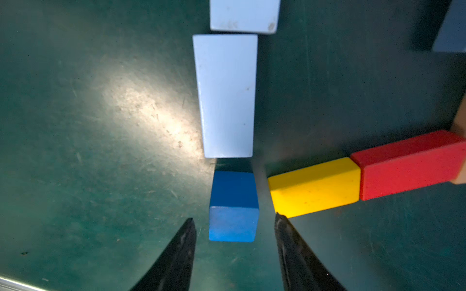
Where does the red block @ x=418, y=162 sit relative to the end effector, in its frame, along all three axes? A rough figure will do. In the tool frame, the red block @ x=418, y=162 is offset from the fingertips by 11 centimetres to the right, 3 centimetres up and 3 centimetres forward.
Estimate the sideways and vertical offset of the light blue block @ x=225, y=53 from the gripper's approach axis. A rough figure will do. The sideways and vertical offset from the gripper's axis to the light blue block @ x=225, y=53 is 1 centimetre to the left and 9 centimetres up.
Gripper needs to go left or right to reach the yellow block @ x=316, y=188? From the hand's current position, the yellow block @ x=316, y=188 is to the right.
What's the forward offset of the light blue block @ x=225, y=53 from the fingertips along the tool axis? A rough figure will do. In the pointing direction, the distance still to close between the jaws and the light blue block @ x=225, y=53 is 2 centimetres.
